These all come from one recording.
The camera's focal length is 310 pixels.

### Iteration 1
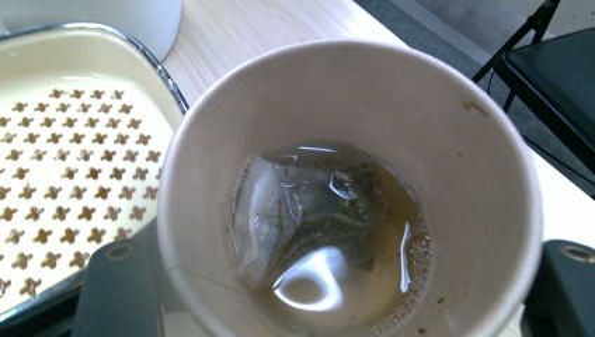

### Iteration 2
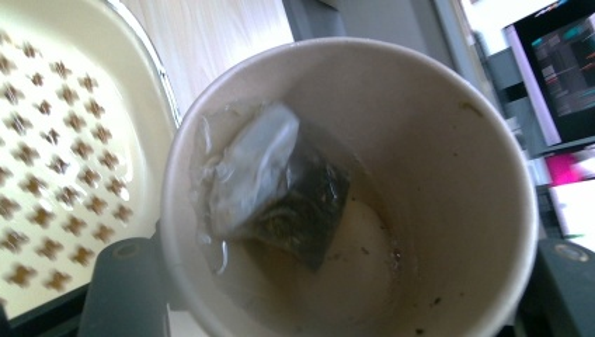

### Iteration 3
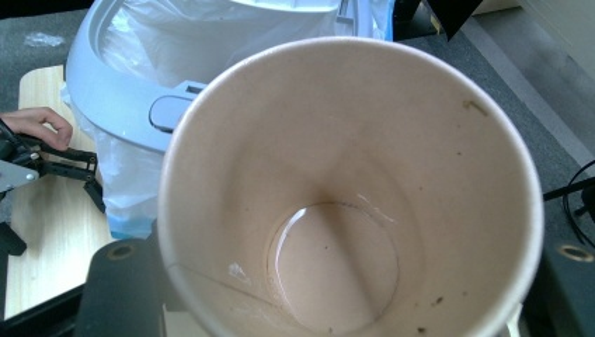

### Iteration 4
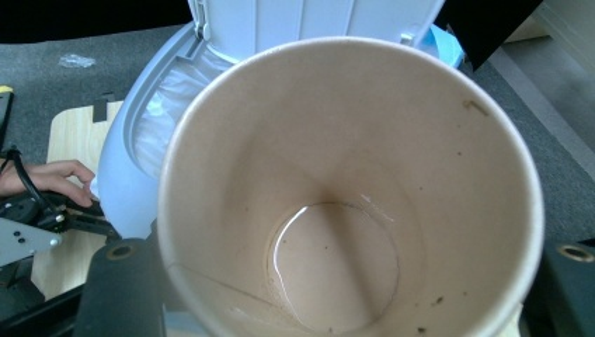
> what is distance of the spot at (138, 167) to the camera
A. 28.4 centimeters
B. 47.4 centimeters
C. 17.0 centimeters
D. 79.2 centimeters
C
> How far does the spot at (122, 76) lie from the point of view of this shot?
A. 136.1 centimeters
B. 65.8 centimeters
A
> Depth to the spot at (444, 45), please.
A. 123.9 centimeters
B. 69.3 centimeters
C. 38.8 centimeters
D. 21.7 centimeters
D
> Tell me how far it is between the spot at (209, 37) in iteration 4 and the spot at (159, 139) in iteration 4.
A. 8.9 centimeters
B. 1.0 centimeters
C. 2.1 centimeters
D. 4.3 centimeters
A
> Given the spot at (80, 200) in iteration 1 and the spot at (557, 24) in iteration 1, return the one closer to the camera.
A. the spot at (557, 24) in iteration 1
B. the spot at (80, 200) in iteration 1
B
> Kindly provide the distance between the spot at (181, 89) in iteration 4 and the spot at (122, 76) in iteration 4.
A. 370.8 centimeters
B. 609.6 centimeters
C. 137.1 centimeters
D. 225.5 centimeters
C
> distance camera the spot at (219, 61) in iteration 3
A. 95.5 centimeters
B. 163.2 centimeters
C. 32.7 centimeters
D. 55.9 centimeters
C
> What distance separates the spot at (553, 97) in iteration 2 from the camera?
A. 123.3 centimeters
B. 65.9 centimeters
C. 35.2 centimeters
A
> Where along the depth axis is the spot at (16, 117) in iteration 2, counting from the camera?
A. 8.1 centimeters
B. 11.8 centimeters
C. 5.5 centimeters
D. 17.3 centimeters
B
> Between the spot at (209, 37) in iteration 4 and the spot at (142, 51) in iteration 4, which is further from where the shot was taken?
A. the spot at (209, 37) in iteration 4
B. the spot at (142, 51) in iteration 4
B
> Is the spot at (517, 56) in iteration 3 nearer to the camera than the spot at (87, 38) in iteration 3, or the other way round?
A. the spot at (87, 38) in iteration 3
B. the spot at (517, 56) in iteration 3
A
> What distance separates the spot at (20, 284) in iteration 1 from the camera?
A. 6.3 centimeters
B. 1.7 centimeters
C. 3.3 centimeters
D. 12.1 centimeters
D
